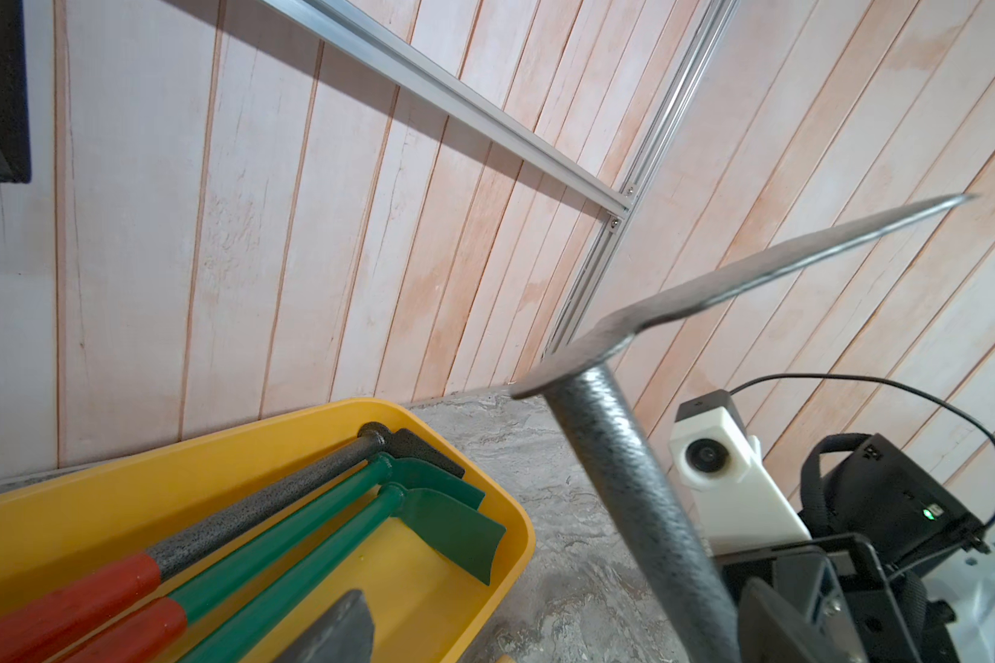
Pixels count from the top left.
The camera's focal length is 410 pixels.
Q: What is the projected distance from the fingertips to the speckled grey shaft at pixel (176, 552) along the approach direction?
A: around 105 millimetres
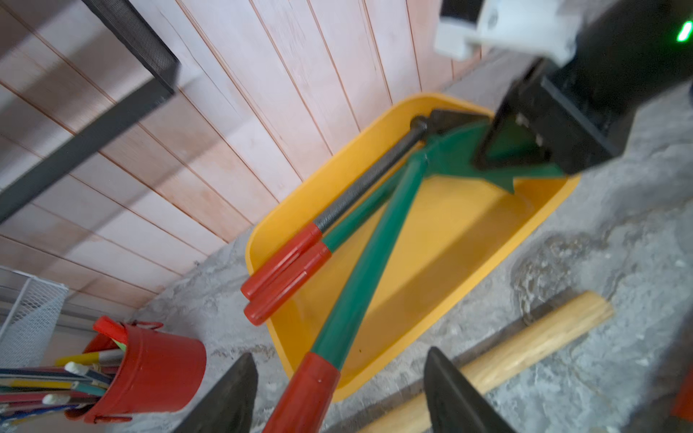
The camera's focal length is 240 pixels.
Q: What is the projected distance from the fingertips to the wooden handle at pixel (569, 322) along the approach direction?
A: around 89 millimetres
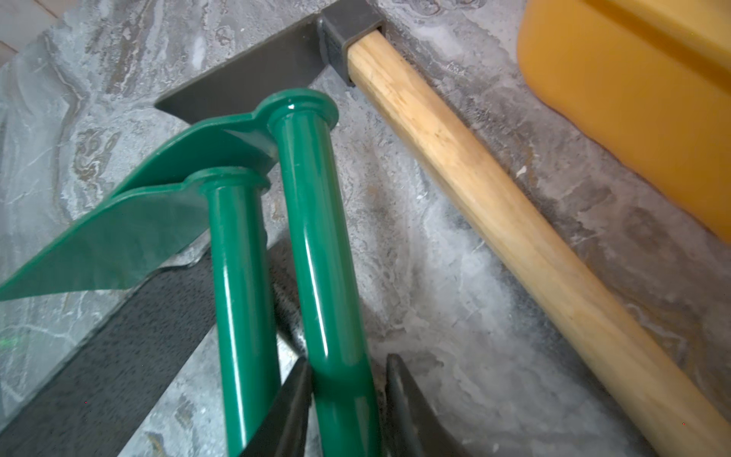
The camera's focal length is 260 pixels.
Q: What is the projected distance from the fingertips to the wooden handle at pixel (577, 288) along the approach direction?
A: around 18 millimetres
